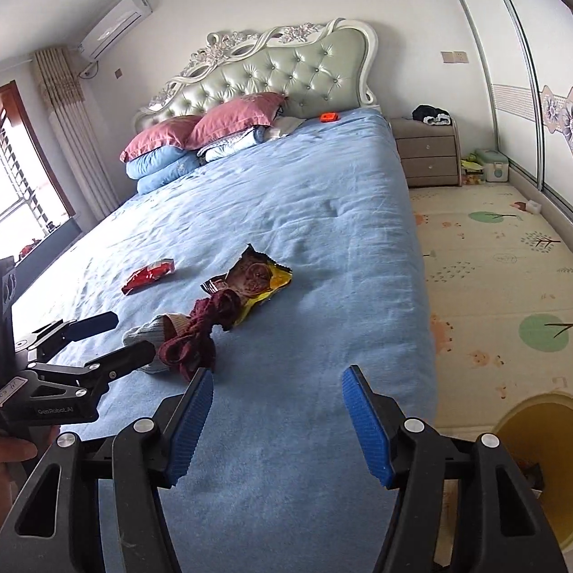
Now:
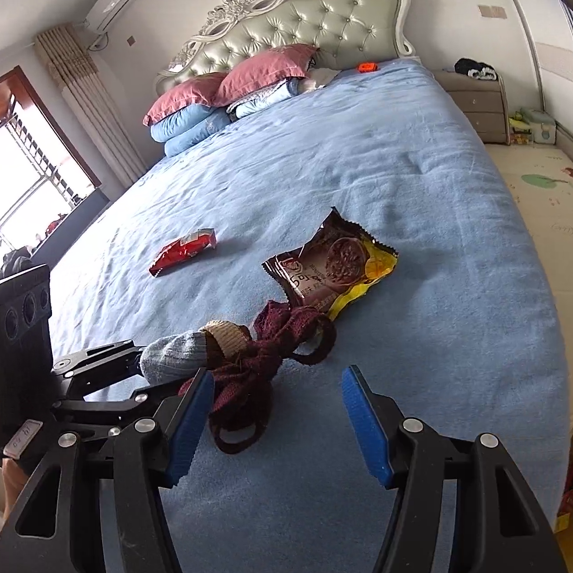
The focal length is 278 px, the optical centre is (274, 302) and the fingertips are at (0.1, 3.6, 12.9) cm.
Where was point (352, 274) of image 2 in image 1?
[261, 287]
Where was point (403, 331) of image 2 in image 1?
[290, 320]
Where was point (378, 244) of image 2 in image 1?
[278, 266]
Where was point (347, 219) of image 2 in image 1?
[259, 251]
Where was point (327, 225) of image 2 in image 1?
[244, 256]
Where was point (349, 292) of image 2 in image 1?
[257, 297]
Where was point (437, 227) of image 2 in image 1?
[331, 254]
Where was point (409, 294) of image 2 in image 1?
[300, 298]
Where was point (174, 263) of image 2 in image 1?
[142, 284]
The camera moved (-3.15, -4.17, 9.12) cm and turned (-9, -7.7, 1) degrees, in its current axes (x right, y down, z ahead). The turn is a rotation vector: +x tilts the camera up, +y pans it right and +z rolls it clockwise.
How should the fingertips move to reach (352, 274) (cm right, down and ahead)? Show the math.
In image 1: (261, 287)
Lens distortion: too large to triangulate
Depth by eye: about 18.8 cm
Right of the camera: about 5.4 cm
Down from the camera: about -2.0 cm
Offset = (right, down, depth) - fingertips = (5.4, -2.0, 18.8) - (0.1, 3.6, 12.9) = (5.3, -5.6, 5.9) cm
Between the fingers? no
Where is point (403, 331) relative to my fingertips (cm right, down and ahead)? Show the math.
In image 1: (290, 320)
Lens distortion: too large to triangulate
Depth by eye: about 15.6 cm
Right of the camera: about 7.9 cm
Down from the camera: about 1.8 cm
Offset = (right, down, depth) - fingertips = (7.9, 1.8, 15.6) - (0.1, 3.6, 12.9) = (7.8, -1.8, 2.7) cm
Between the fingers? no
